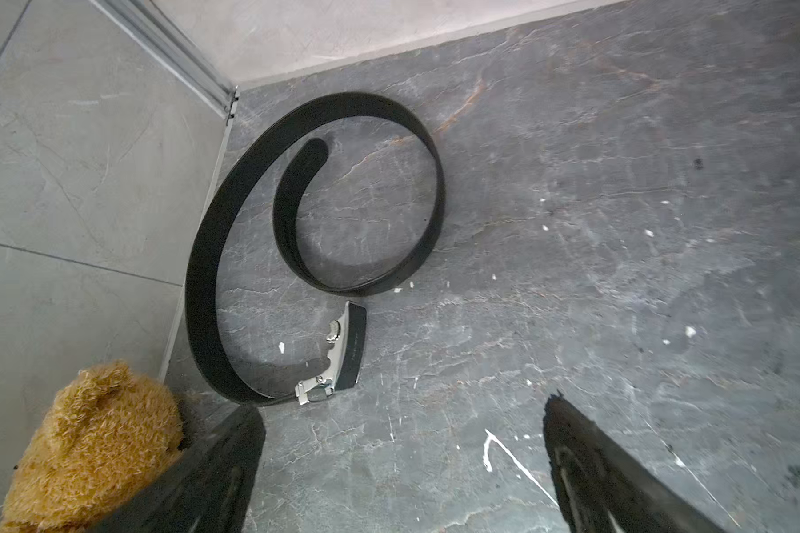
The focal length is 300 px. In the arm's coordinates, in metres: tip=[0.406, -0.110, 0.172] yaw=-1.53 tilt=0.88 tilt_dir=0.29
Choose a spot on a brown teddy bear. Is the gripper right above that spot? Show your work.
Brown teddy bear: pixel (93, 438)
Spot straight below the gripper: (459, 400)
Gap right in the image ≈ -0.264 m
Gap up in the image ≈ -0.025 m
Image right, in the arm's axes = (cos(yaw), sin(yaw)) = (cos(-1.53), sin(-1.53)) = (0.041, -0.999)
Image up, in the arm's axes = (-sin(yaw), cos(yaw)) = (0.999, 0.041)
Move = gap right · image right + gap up · image up = -0.264 · (0.041, -0.999) + (-0.025) · (0.999, 0.041) = (-0.036, 0.263) m
Goal = tip + move = (0.406, -0.110) + (-0.036, 0.263) = (0.370, 0.153) m
Distance to move = √((-0.036)² + 0.263²) = 0.265 m
Lined up (within 0.02 m)? 0.265 ≥ 0.02, so no
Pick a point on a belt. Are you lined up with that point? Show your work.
Belt: pixel (208, 240)
Spot straight below the gripper: (459, 400)
Gap right in the image ≈ -0.281 m
Gap up in the image ≈ 0.158 m
Image right, in the arm's axes = (cos(yaw), sin(yaw)) = (cos(-1.53), sin(-1.53)) = (0.041, -0.999)
Image up, in the arm's axes = (-sin(yaw), cos(yaw)) = (0.999, 0.041)
Move = gap right · image right + gap up · image up = -0.281 · (0.041, -0.999) + 0.158 · (0.999, 0.041) = (0.146, 0.287) m
Goal = tip + move = (0.406, -0.110) + (0.146, 0.287) = (0.552, 0.177) m
Distance to move = √(0.146² + 0.287²) = 0.322 m
Lined up (within 0.02 m)? 0.322 ≥ 0.02, so no
